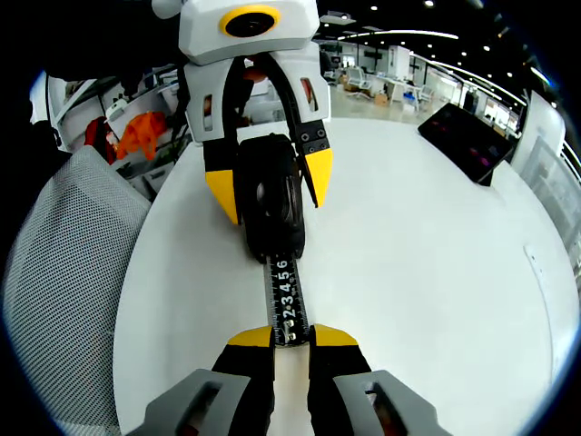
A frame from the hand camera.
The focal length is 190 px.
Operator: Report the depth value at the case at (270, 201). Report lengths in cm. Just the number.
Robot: 12.9
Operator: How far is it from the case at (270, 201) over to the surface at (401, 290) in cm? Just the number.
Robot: 13.2
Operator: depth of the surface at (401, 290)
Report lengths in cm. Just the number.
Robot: 14.3
